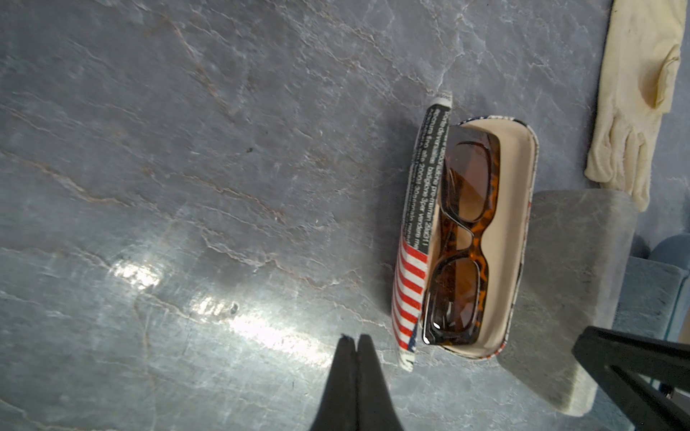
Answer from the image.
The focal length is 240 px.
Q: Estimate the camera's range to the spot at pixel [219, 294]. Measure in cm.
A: 14.3 centimetres.
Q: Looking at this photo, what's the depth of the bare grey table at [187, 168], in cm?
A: 13.1 centimetres.
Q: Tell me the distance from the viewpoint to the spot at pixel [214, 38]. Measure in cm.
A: 13.0 centimetres.
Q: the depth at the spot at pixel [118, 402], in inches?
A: 5.2 inches.
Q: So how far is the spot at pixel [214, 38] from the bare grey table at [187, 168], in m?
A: 0.067 metres.
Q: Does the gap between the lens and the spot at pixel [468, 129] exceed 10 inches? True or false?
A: False.
